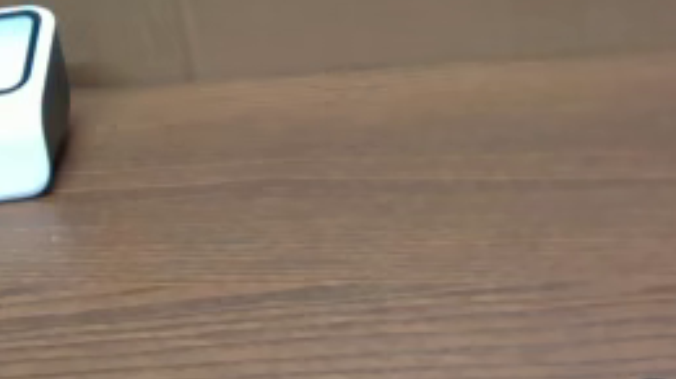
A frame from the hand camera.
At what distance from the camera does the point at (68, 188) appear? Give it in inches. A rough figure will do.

20

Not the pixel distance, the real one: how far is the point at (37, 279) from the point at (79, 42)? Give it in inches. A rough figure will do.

10

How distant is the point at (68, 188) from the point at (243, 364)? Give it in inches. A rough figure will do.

8

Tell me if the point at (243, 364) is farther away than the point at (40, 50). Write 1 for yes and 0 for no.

0

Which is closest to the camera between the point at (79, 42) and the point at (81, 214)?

point at (81, 214)

